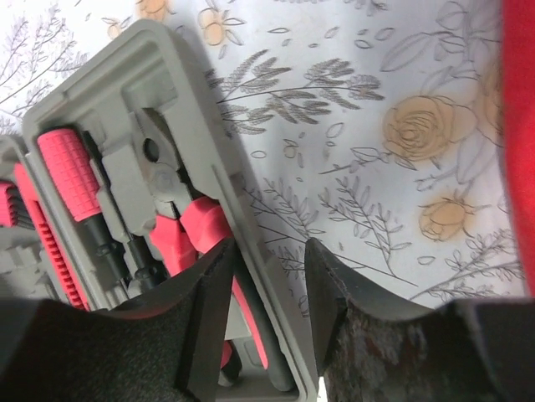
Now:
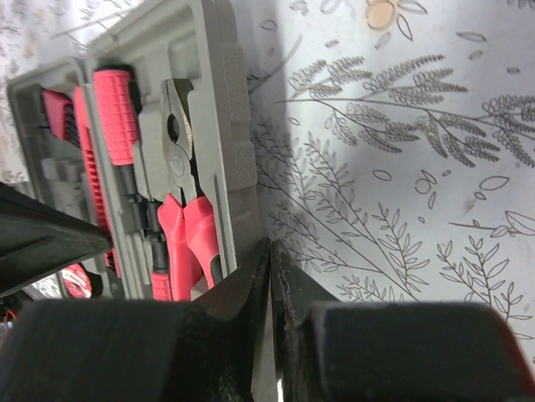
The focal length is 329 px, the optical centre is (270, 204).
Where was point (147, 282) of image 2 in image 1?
hidden
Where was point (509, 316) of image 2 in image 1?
[388, 232]
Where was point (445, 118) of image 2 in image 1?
[285, 94]
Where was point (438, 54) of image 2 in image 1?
[262, 49]
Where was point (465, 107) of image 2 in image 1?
[294, 81]
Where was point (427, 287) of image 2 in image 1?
[325, 235]
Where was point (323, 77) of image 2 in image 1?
hidden
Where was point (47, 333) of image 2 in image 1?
on the gripper
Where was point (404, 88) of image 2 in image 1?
[249, 81]
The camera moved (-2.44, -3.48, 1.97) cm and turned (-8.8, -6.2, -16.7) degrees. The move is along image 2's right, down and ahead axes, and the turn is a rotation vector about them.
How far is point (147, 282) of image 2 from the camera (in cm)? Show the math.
Same point in image 1: hidden, so can't triangulate
Depth ≈ 21.5 cm
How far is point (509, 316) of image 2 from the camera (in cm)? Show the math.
Same point in image 1: (388, 232)
Lens distortion: small
Without the rotation = (388, 232) rotated by (8.8, 6.2, 16.7) degrees = (422, 221)
Shift in y = 221 − 316 = -95 px
Pixels from centre = 221 − 204 = 17 px
Depth = (focal length × move down − pixels from centre × move ahead) ÷ shift = (329 × (-3.48) − 17 × 1.97) ÷ (-95) = (-1144.92 − 33.49) ÷ (-95) = -1178.41 ÷ (-95) = 12.4 cm
